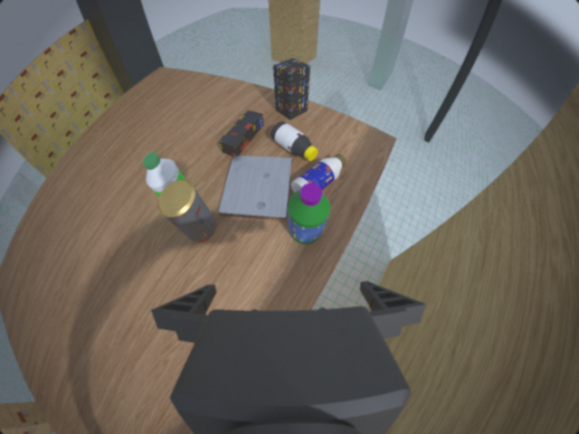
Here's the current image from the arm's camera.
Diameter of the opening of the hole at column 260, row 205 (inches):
0.7 inches
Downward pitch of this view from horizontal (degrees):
65 degrees
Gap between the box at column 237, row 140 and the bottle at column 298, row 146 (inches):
1.9 inches
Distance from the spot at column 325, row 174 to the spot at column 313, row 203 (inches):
5.3 inches
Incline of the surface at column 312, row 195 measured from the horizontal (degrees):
1 degree
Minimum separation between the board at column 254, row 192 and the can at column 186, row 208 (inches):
0.5 inches
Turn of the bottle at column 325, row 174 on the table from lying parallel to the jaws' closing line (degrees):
41 degrees
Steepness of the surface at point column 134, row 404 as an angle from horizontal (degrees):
0 degrees
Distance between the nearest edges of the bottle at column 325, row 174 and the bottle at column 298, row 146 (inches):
0.9 inches
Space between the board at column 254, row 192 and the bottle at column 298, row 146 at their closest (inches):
0.4 inches
